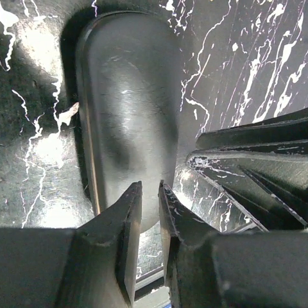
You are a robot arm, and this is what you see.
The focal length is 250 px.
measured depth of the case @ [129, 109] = 16 cm
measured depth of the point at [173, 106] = 18 cm
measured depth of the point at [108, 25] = 13 cm
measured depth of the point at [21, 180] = 16 cm
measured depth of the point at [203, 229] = 8 cm
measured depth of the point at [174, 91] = 17 cm
